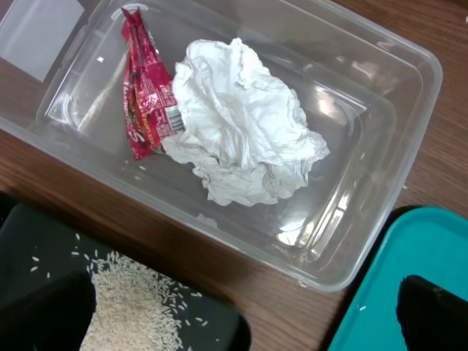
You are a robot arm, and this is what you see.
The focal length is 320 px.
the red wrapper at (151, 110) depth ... 29.7cm
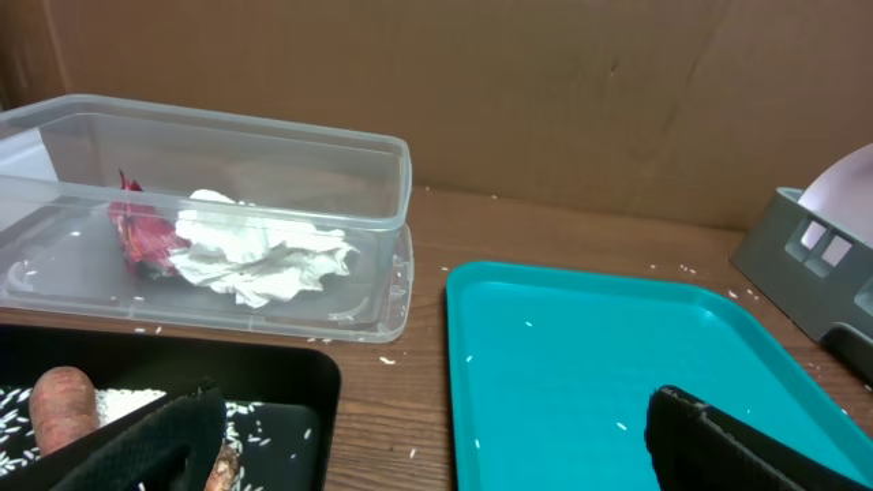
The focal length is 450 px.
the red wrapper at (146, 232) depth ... 30.5cm
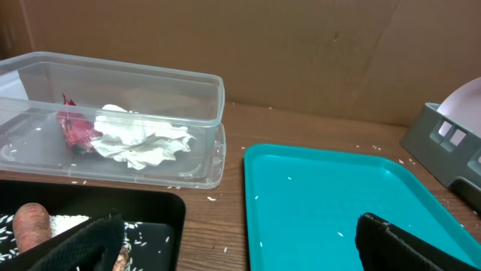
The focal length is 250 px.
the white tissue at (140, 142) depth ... 31.8cm
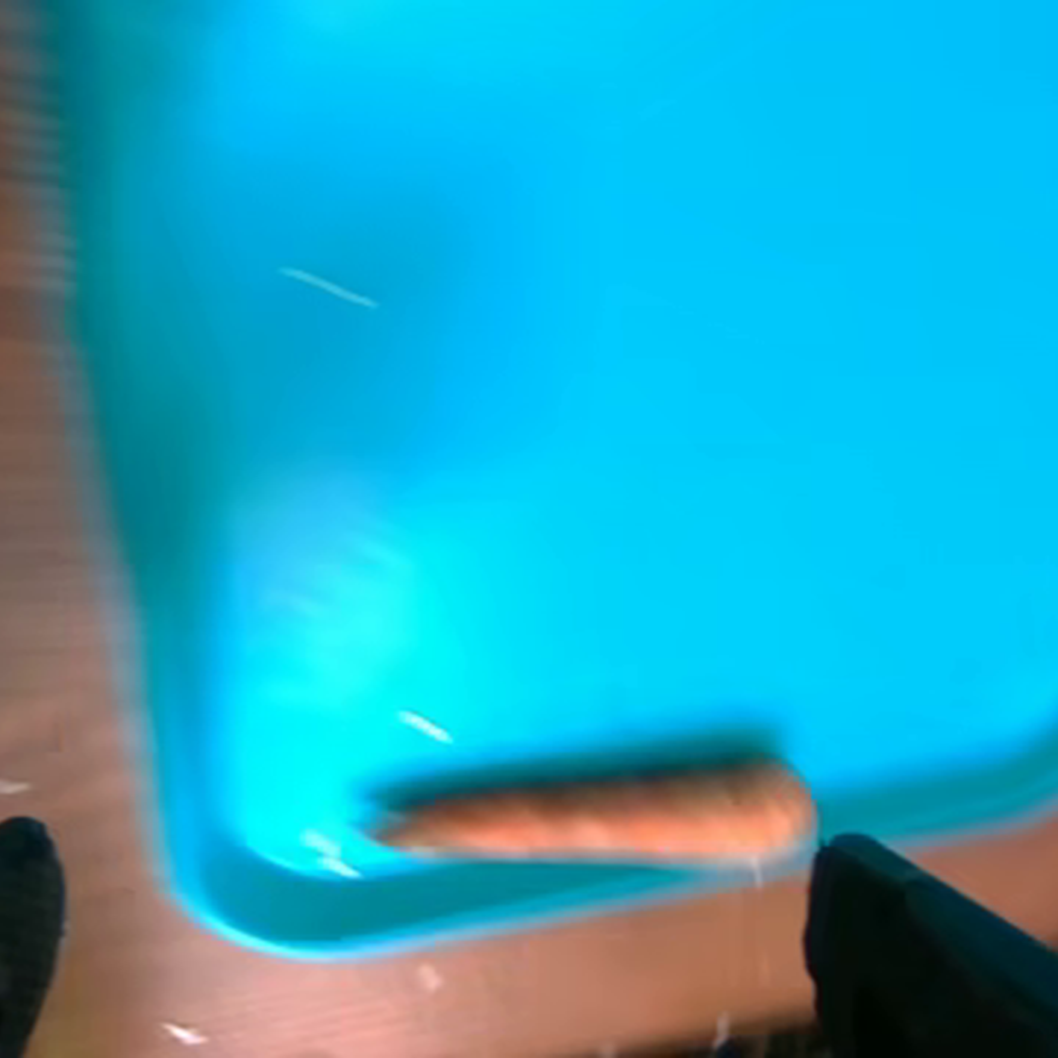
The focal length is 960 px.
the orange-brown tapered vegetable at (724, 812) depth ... 24.6cm
